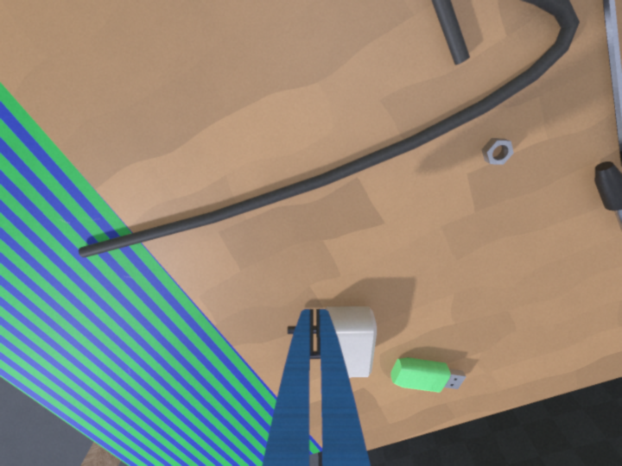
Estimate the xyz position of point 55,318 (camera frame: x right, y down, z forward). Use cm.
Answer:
(-14.0, 4.7, 17.6)

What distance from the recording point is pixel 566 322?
184mm

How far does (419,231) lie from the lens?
6.06 inches

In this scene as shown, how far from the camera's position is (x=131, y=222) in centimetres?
14.9

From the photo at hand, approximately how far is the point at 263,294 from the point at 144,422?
14.2 cm

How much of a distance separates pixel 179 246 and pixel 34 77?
84 millimetres

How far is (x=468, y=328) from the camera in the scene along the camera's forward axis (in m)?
0.185

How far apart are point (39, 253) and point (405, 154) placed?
178mm

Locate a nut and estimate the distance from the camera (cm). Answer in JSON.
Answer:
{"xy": [504, 152], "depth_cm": 13.4}

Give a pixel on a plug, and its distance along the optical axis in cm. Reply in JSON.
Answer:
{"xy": [352, 337], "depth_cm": 15.9}

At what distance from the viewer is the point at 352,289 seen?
17.0 centimetres

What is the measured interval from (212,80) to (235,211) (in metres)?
0.052

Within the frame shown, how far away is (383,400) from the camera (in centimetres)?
21.4

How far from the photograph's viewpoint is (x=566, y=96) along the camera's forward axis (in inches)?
4.98

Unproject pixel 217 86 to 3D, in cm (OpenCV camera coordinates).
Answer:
(-3.6, -5.6, 12.3)

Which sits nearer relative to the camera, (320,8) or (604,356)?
(320,8)

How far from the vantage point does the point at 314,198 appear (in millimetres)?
145

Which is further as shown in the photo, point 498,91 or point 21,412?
point 21,412

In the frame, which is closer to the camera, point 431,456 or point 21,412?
point 431,456
